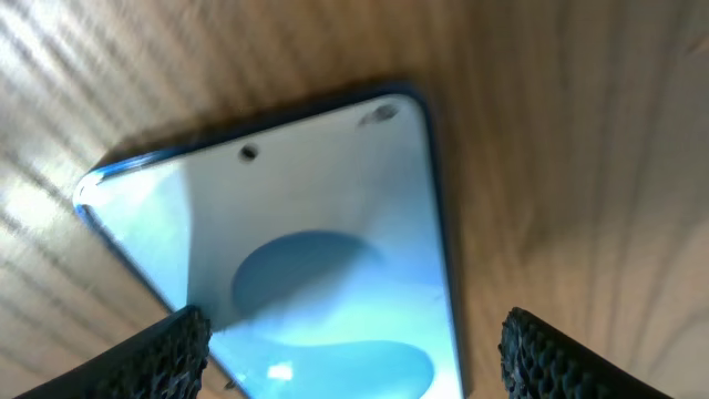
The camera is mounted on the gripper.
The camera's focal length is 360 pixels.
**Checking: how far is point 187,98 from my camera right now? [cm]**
About 7.1 cm.

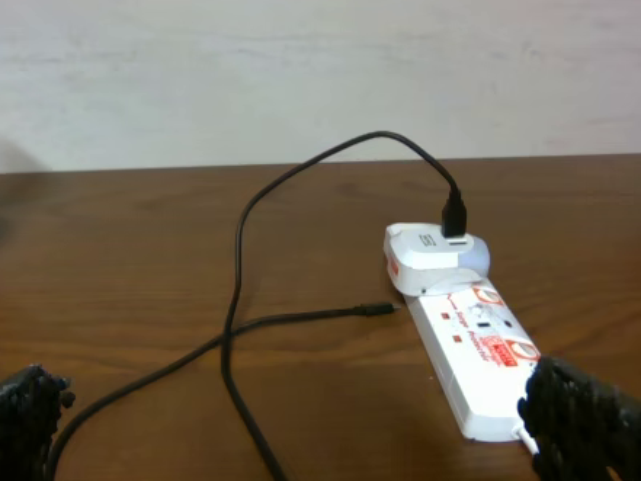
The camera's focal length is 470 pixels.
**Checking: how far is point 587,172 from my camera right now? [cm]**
About 59.1 cm.

